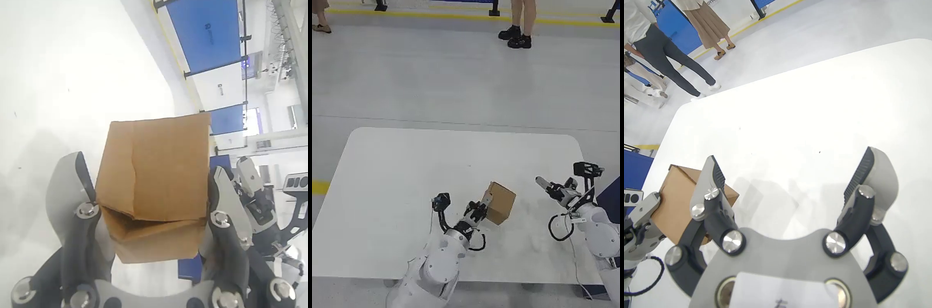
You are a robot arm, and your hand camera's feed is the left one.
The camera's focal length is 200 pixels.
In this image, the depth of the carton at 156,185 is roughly 11.4 centimeters.
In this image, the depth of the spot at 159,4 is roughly 298.7 centimeters.
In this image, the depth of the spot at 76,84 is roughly 25.3 centimeters.
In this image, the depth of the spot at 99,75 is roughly 30.2 centimeters.
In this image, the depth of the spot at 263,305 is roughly 6.1 centimeters.
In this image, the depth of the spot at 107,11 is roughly 34.6 centimeters.
